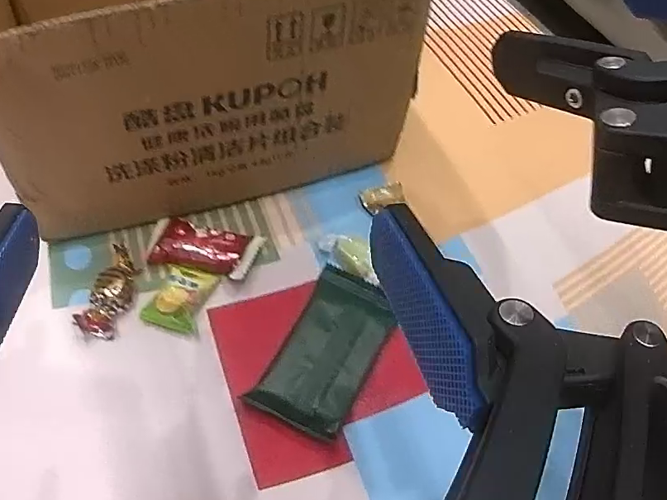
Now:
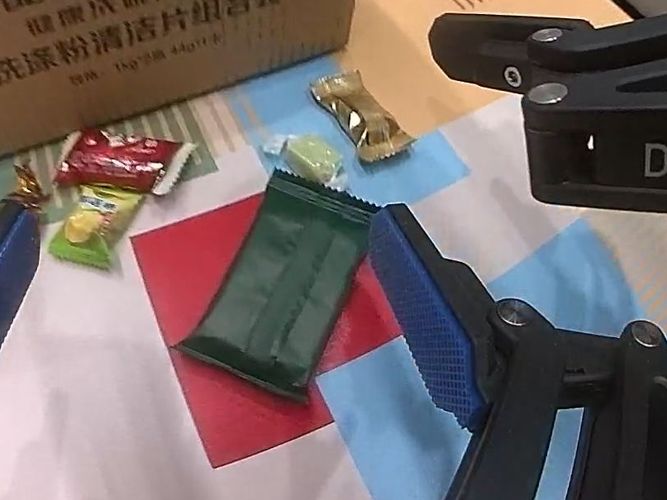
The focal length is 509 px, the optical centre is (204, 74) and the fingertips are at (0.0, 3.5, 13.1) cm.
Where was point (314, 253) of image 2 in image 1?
[351, 332]
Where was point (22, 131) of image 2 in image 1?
[120, 215]
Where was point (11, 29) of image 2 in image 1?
[128, 143]
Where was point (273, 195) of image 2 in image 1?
[323, 284]
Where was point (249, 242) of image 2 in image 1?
[302, 320]
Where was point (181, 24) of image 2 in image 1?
[263, 145]
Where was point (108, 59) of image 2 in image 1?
[202, 168]
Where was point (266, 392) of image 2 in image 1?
[306, 436]
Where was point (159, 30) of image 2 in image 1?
[245, 148]
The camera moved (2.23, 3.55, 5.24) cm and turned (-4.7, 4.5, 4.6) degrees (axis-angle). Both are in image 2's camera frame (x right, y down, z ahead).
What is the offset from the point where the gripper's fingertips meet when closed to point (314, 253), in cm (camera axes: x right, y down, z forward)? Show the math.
Same point in image 1: (351, 332)
Lens distortion: too large to triangulate
Estimated depth: about 18.9 cm
Right of the camera: about 4.3 cm
Down from the camera: about 7.1 cm
From the fingertips = (right, down, depth) - fingertips = (4.3, 7.1, 18.9) - (0.0, 3.5, 13.1) = (4.3, 3.6, 5.8) cm
Between the fingers? no
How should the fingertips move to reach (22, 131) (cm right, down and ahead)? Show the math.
Same point in image 1: (120, 215)
Lens distortion: too large to triangulate
Estimated depth: about 23.0 cm
Right of the camera: about -8.6 cm
Down from the camera: about 2.7 cm
From the fingertips = (right, down, depth) - fingertips = (-8.6, 2.7, 23.0) - (0.0, 3.5, 13.1) = (-8.6, -0.8, 9.9) cm
Between the fingers? no
